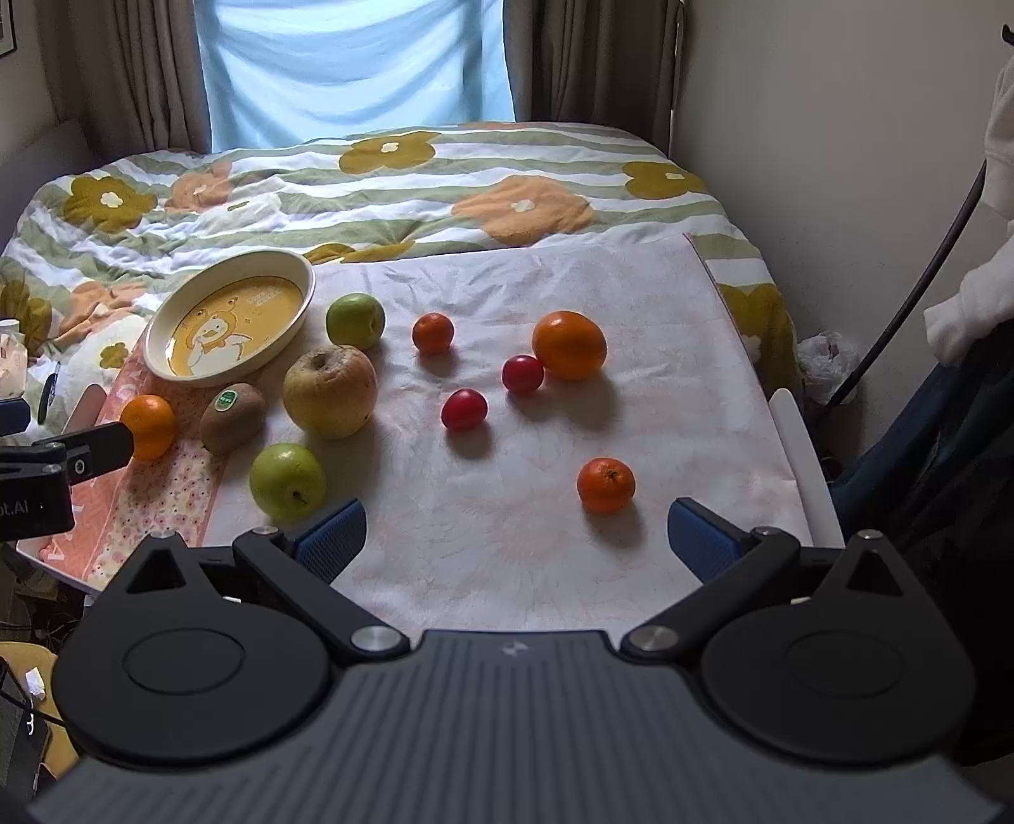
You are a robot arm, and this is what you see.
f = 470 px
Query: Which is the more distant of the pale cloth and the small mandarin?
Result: the pale cloth
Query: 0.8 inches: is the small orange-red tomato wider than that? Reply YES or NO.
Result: YES
